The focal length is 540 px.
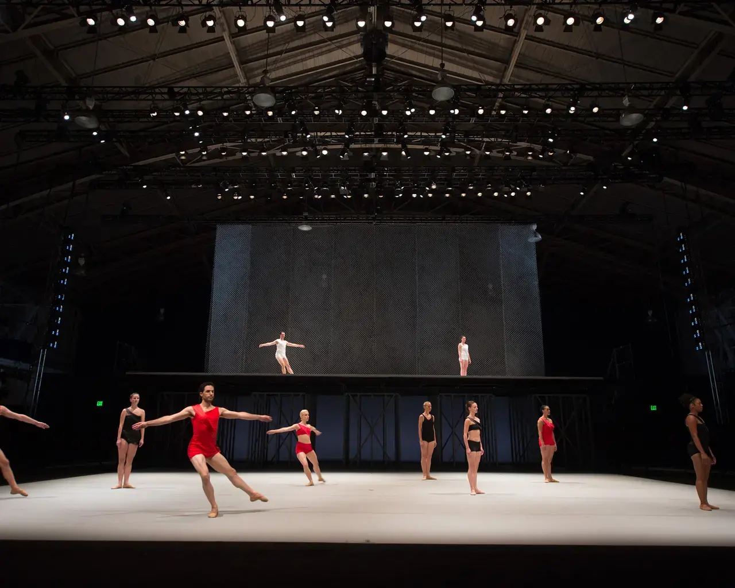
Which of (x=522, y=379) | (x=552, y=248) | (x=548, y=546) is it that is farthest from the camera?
(x=552, y=248)

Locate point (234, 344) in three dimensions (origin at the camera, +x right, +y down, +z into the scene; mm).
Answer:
(-4979, 1903, 20047)

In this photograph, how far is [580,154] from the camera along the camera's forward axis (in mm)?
16391

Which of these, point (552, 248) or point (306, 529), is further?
point (552, 248)

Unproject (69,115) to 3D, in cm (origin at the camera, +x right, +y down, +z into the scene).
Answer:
(-720, -430, 1292)

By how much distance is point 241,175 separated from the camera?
18609 mm

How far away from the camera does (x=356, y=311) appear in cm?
2042

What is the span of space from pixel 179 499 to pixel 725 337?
2095 cm

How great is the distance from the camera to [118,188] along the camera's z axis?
17.3 m

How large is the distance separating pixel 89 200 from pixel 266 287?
6.92 metres

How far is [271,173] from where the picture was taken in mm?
17484

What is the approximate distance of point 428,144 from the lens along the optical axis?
16250 mm

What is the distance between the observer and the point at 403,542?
14.3ft

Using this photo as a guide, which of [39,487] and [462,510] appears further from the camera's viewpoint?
[39,487]

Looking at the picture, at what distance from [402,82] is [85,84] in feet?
30.6

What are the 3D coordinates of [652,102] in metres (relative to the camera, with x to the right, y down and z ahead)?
(7.30, -4.90, 13.70)

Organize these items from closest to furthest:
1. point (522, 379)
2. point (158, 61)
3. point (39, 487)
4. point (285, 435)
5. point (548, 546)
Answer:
point (548, 546) < point (39, 487) < point (158, 61) < point (522, 379) < point (285, 435)

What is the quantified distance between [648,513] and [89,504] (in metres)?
7.22

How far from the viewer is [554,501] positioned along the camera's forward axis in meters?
7.82

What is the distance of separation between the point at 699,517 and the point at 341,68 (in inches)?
592

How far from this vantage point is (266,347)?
1995 cm

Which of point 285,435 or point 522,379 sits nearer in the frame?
point 522,379

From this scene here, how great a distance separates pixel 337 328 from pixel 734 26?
14.4 m
